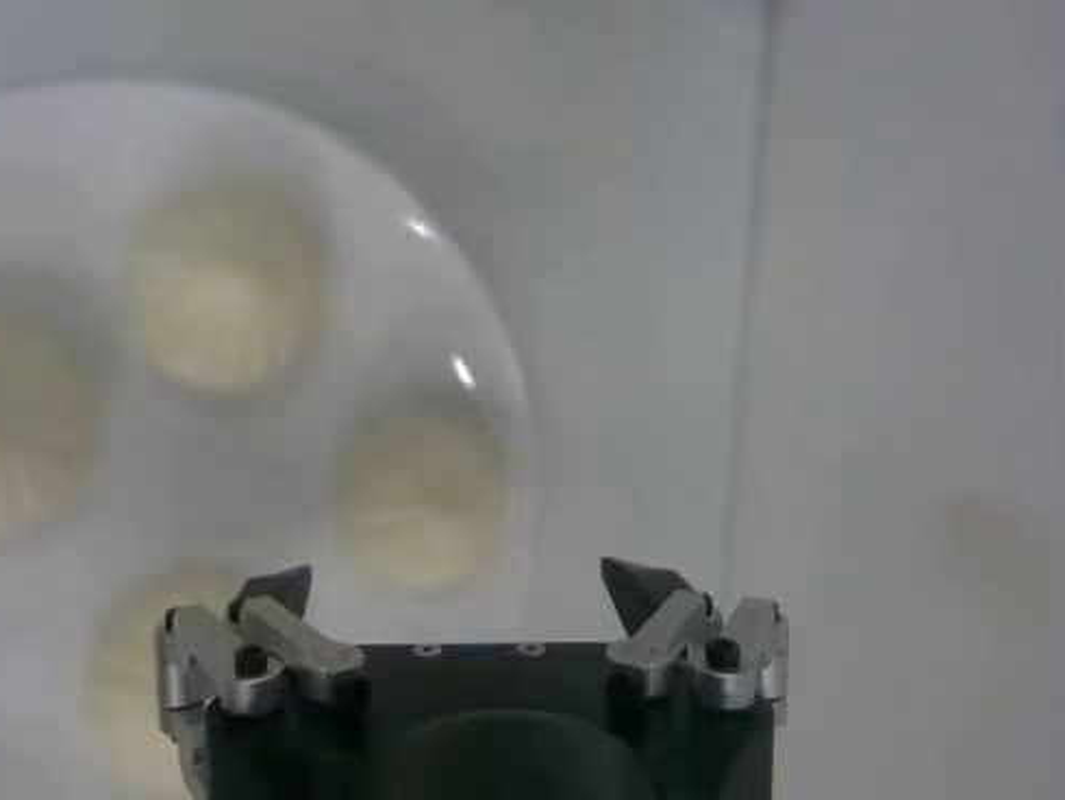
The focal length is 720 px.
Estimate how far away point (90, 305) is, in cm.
27.2
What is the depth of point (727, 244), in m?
0.456
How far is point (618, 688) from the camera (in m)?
0.152
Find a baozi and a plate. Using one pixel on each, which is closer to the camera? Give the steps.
Baozi: at (422, 498), depth ≈ 34.1 cm
Plate: at (55, 151), depth ≈ 25.4 cm
Comparison: 25.4 < 34.1
Closer to the camera: plate
